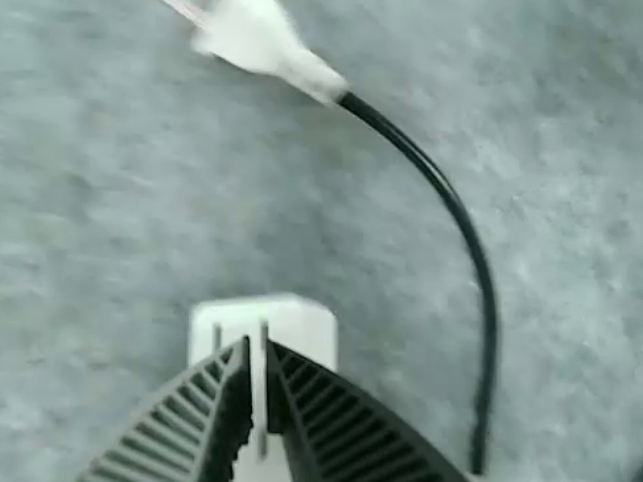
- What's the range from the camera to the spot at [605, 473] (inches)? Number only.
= 6.7
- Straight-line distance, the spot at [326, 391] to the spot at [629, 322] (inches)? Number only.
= 4.4
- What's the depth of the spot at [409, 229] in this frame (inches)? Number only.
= 6.4
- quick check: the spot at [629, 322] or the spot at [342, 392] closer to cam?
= spot at [342, 392]
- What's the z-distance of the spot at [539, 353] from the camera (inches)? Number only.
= 6.5
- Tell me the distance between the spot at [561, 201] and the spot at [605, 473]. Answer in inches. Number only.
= 3.1
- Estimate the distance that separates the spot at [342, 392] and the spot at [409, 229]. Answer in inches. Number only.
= 2.7
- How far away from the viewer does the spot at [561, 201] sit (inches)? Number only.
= 6.6
